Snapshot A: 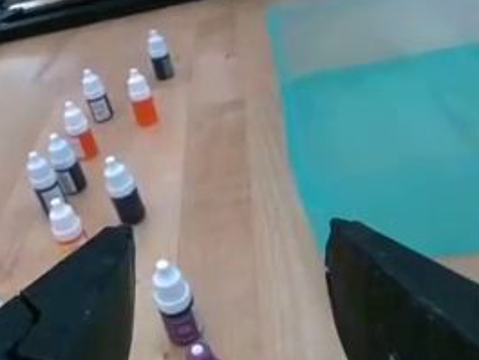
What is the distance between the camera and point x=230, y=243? 359 millimeters
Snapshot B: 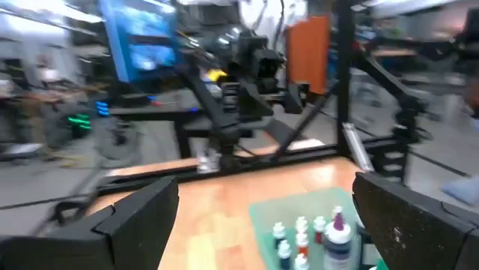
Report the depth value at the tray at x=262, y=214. 493 millimeters
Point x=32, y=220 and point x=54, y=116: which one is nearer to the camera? point x=32, y=220
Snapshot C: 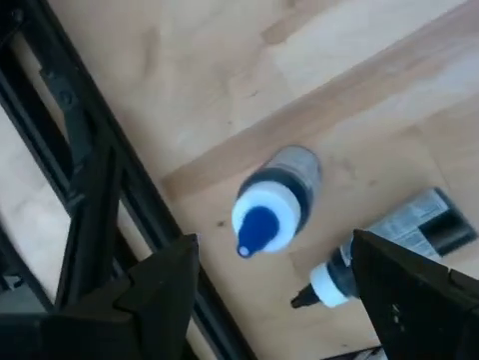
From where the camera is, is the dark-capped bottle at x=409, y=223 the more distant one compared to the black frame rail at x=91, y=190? no
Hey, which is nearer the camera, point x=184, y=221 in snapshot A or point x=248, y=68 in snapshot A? point x=184, y=221 in snapshot A
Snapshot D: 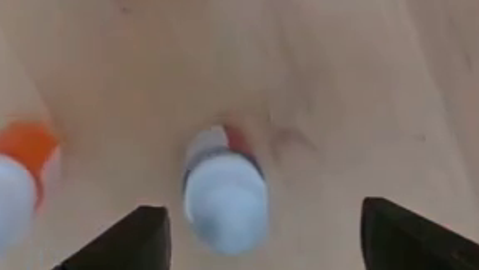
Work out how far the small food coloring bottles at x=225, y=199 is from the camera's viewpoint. 103 millimeters
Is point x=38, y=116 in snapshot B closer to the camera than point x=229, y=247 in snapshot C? no
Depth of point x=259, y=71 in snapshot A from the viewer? 534 millimeters
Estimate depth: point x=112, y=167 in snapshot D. 136 millimeters
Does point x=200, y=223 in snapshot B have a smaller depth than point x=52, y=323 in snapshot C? no
